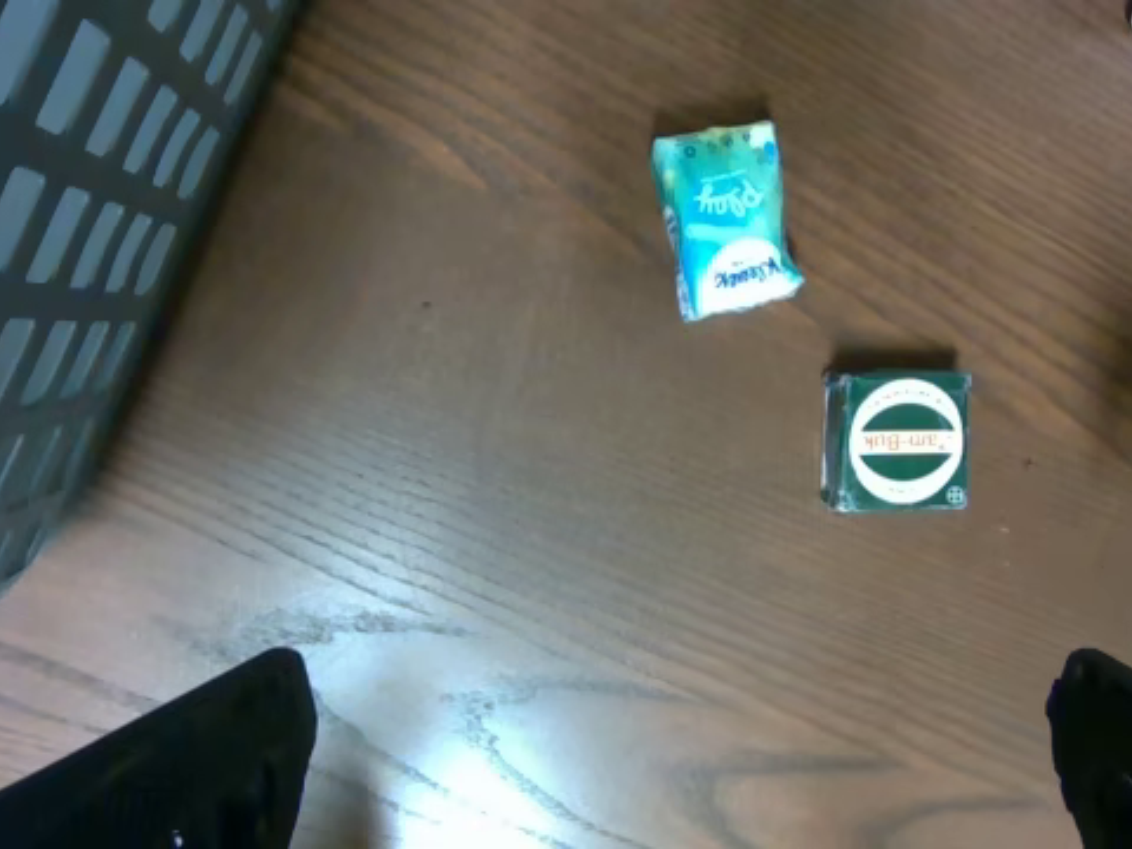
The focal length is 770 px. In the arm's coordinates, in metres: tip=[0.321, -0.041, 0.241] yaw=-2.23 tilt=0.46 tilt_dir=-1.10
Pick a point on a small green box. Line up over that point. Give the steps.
Small green box: at (897, 411)
Where the gripper would land: (553, 476)
Error right in the image ≈ 0.149 m
Error up in the image ≈ 0.031 m
Image right, in the arm's axes = (cos(yaw), sin(yaw)) = (cos(-2.23), sin(-2.23)) = (-0.612, -0.790)
Image up, in the arm's axes = (-sin(yaw), cos(yaw)) = (0.790, -0.612)
Move = error right × image right + error up × image up = 0.149 × (-0.612, -0.790) + 0.031 × (0.790, -0.612) = (-0.067, -0.137) m
Goal = tip + move = (0.321, -0.041) + (-0.067, -0.137) = (0.254, -0.178) m
Length of the move = √((-0.067)² + (-0.137)²) = 0.153 m
Lined up before the move (within 0.02 m)? 0.153 ≥ 0.02, so no
